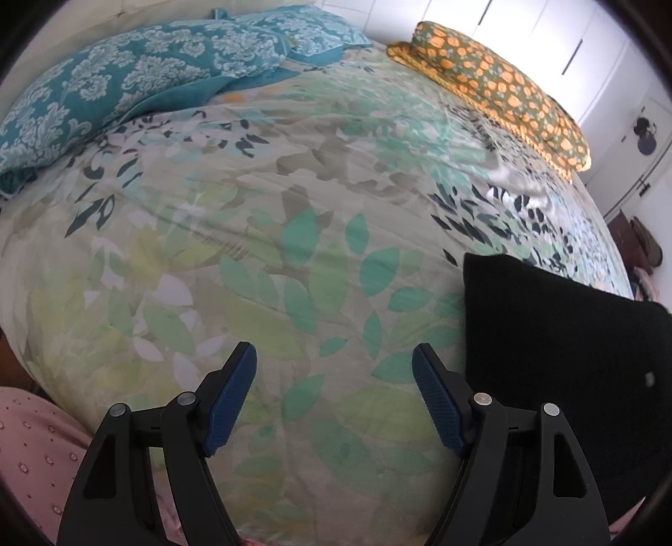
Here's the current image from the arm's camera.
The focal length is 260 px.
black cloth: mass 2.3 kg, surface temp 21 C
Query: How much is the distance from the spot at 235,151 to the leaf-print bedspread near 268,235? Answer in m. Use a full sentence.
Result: The leaf-print bedspread near 268,235 lies at a distance from the spot at 235,151 of about 0.14m.
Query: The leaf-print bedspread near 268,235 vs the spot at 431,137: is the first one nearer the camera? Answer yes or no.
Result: yes
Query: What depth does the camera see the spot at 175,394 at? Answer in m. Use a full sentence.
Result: The camera's distance to the spot at 175,394 comes out to 0.13m.
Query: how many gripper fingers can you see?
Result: There are two gripper fingers in view.
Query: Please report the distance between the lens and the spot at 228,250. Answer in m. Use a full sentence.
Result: The spot at 228,250 has a depth from the camera of 0.20m.
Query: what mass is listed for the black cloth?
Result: The black cloth's mass is listed as 2.3 kg.
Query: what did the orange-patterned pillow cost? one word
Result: Unknown
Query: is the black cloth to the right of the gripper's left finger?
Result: Yes, it is.
